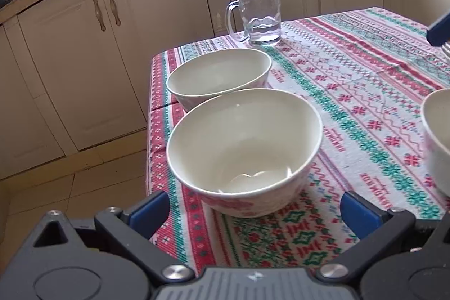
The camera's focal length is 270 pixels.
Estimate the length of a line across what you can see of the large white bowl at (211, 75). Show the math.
Real size ≈ 11.1 cm
Opposite edges: (169, 91), (271, 58)
Size in the image = sqrt((271 - 169)^2 + (91 - 58)^2) = 107 px
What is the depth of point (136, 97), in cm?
102.1
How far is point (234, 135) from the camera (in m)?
0.227
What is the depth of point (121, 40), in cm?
87.5
